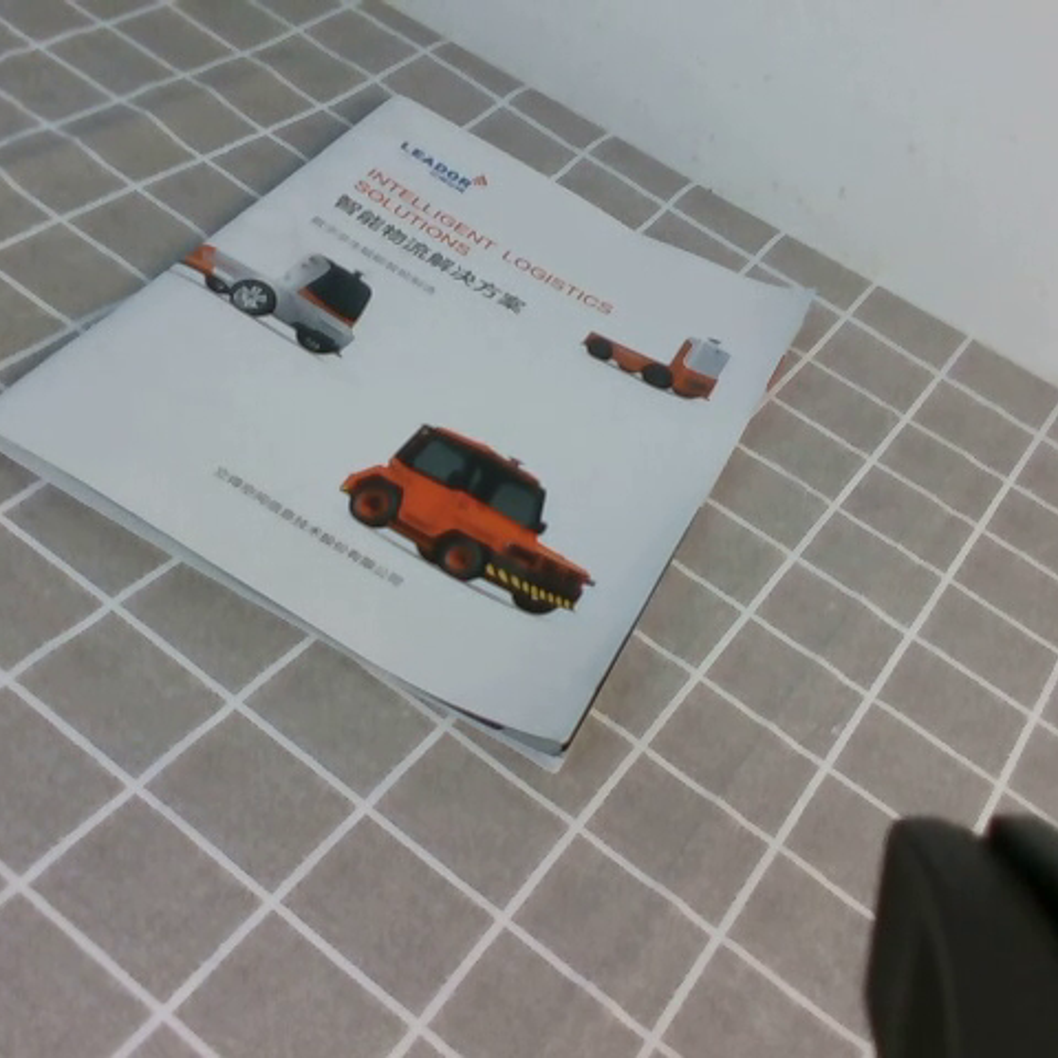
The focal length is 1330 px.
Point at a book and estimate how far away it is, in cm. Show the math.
Pixel: (428, 406)
Endpoints: (186, 258), (681, 533)
Size in pixels = √((681 - 186)² + (533 - 258)²) = 566 px
Actual size ≈ 21.1 cm
Depth = focal length · actual size / size in pixels = 1330 · 21.1 / 566 = 49.6 cm
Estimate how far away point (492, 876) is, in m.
0.370
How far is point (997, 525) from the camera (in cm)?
53.2
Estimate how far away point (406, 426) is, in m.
0.477
